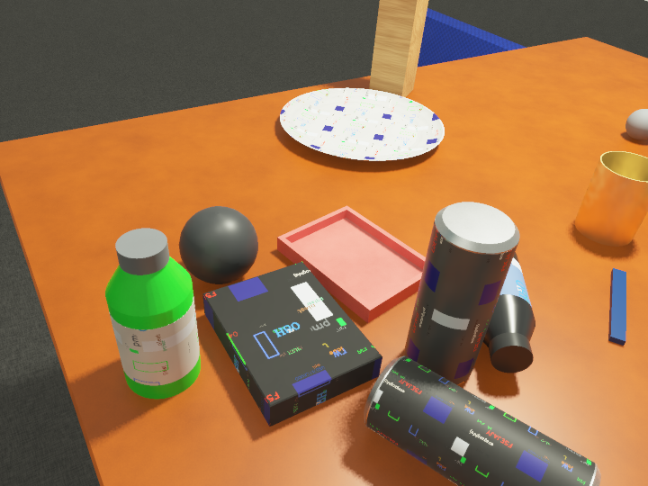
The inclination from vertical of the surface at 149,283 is 31 degrees.
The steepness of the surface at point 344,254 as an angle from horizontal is 0 degrees.
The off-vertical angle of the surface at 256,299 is 90 degrees.
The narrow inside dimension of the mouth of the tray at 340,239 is 0.080m.
